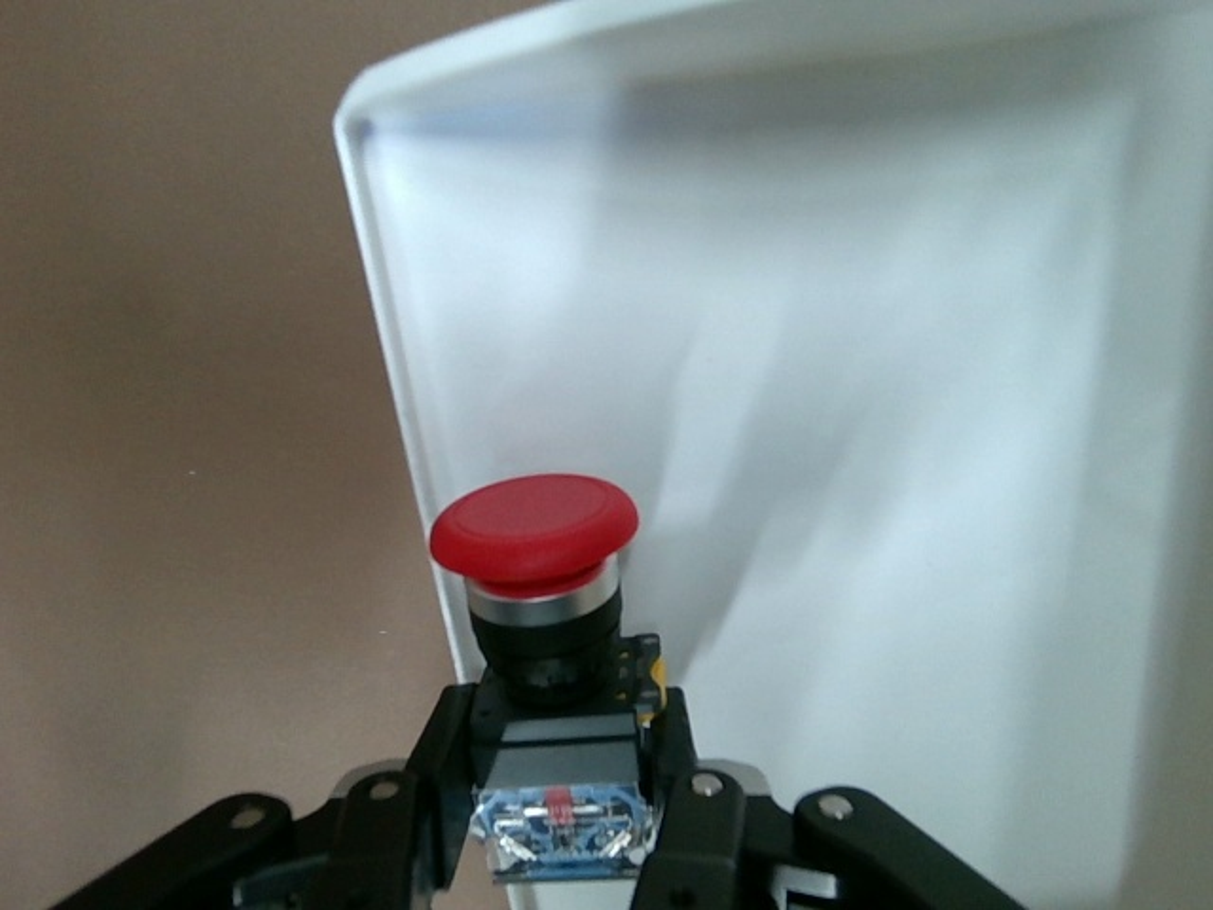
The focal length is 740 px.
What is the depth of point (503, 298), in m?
0.228
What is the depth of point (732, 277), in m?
0.222
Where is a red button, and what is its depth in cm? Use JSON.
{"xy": [533, 535], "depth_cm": 13.5}
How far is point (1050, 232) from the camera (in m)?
0.215
